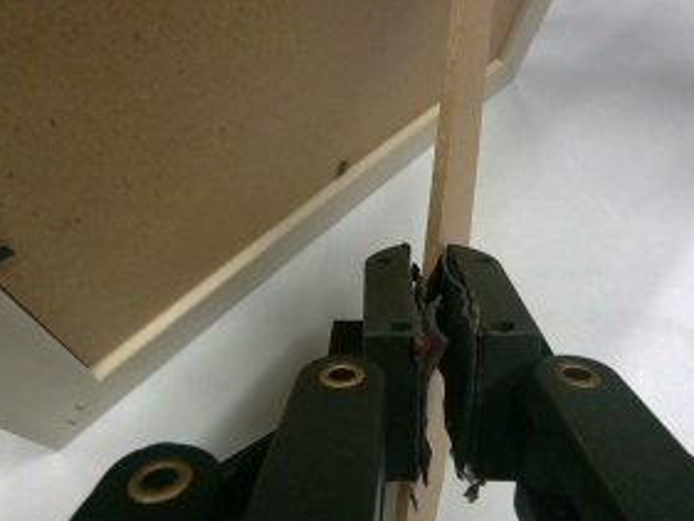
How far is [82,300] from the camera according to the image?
139 millimetres

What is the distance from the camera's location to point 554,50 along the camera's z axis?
0.282m

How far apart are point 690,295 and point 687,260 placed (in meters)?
0.017

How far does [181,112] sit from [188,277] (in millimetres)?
61

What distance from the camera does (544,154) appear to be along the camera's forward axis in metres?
0.240

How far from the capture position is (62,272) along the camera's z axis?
128 mm

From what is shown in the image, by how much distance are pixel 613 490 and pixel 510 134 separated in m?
0.218

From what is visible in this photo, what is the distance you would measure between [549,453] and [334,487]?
0.028 metres

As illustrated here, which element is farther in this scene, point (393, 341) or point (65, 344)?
point (65, 344)

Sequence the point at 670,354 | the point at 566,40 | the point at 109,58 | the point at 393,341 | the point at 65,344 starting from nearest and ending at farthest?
the point at 393,341 → the point at 109,58 → the point at 65,344 → the point at 670,354 → the point at 566,40

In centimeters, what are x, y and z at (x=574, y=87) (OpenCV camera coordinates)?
(11.5, -8.7, 26.6)

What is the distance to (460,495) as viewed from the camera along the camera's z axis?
0.159 meters

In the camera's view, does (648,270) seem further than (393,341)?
Yes

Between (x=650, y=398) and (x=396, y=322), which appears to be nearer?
(x=396, y=322)

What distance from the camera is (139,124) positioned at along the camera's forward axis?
117 mm

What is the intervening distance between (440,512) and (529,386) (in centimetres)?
10.3

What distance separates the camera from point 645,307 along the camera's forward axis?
0.639 feet

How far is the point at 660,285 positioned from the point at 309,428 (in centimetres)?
18.7

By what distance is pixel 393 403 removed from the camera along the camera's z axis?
0.079 m

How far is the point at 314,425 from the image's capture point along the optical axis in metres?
0.063

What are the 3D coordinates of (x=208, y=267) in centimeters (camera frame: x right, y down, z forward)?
(-4.4, 0.3, 17.5)

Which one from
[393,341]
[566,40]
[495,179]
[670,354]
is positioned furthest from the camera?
[566,40]

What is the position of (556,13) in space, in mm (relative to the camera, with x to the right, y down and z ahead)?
(120, -141, 302)
